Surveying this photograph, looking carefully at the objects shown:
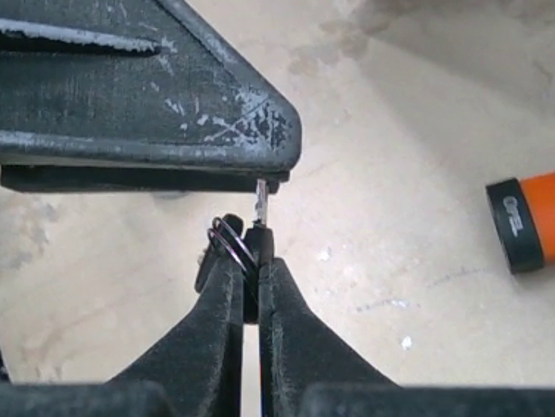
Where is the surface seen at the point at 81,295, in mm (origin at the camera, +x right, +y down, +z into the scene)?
(-136, 60, 442)

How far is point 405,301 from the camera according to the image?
0.34 metres

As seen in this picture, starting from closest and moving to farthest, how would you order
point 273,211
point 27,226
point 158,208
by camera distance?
1. point 273,211
2. point 158,208
3. point 27,226

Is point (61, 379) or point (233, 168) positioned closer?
point (233, 168)

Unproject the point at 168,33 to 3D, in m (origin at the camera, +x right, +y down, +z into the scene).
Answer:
(-0.022, -0.036, 0.130)

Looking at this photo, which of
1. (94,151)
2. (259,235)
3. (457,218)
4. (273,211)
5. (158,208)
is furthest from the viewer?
(158,208)

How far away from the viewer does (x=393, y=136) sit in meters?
0.39

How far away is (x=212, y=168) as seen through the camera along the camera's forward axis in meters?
0.13

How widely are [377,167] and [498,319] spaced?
114mm

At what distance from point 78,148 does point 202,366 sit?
2.26 inches

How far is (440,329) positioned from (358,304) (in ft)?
0.15

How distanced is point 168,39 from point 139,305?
31.1 centimetres

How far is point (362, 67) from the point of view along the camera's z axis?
422 mm

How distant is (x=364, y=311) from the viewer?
34.9 cm

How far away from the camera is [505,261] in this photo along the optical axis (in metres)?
0.33

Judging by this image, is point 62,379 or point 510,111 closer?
point 510,111

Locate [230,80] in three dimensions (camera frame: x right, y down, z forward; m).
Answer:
(-0.010, -0.026, 0.130)

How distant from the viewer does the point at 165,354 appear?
0.09 metres

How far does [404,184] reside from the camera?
1.220ft

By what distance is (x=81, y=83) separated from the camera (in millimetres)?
127

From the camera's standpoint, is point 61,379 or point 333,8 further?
point 333,8

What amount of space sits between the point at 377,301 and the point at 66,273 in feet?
0.76
